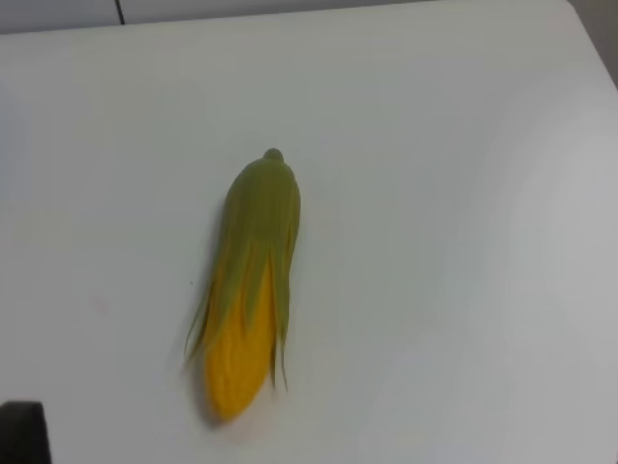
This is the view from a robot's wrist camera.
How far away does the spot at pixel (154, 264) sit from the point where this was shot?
Roughly 51.2cm from the viewpoint.

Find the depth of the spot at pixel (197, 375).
Roughly 45.4cm.

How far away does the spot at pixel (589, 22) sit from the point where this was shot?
Depth: 74.0cm.

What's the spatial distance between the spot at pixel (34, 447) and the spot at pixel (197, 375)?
34.8cm or so.

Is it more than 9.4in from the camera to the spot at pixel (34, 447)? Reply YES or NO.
NO

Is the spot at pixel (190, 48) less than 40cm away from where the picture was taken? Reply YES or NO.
NO

